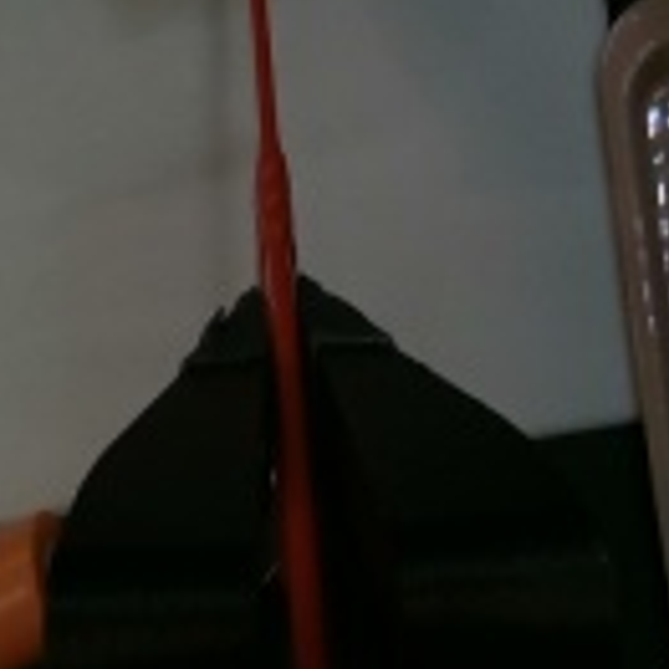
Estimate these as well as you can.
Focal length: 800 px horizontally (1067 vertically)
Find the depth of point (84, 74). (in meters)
0.273
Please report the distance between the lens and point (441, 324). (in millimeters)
256
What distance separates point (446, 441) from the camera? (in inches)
3.6
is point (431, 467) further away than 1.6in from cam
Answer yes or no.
Yes.
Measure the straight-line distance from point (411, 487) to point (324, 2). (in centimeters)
20.3
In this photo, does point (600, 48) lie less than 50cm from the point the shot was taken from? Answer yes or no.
Yes.
